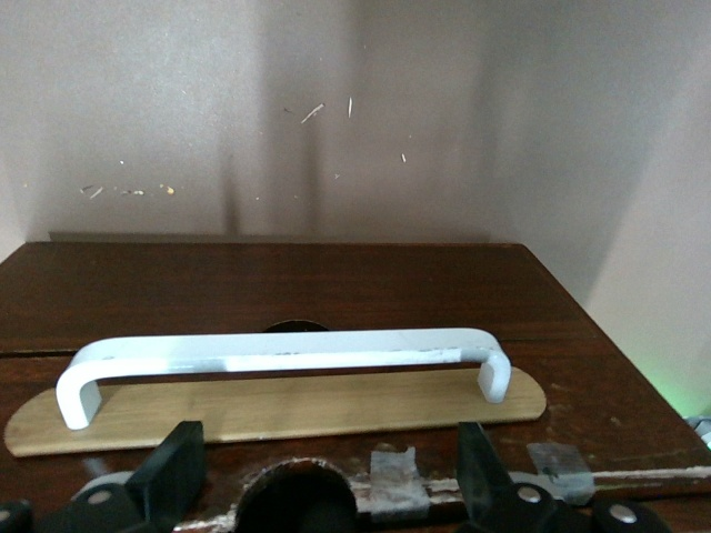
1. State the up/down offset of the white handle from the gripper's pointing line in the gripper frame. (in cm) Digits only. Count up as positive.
+3.5
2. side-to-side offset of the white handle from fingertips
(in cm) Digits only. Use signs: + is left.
+2.9
